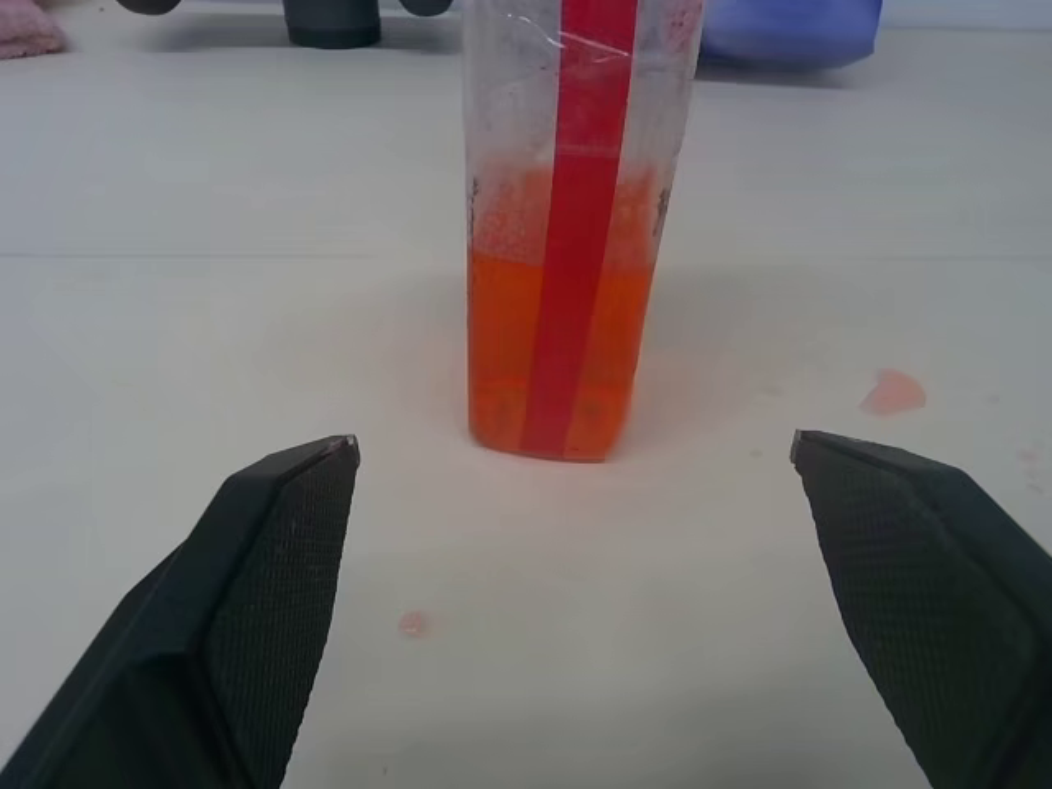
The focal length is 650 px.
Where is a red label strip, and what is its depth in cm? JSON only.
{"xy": [597, 40], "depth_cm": 11.0}
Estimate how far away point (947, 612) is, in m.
0.07
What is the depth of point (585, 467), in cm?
17.1
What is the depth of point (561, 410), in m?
0.16
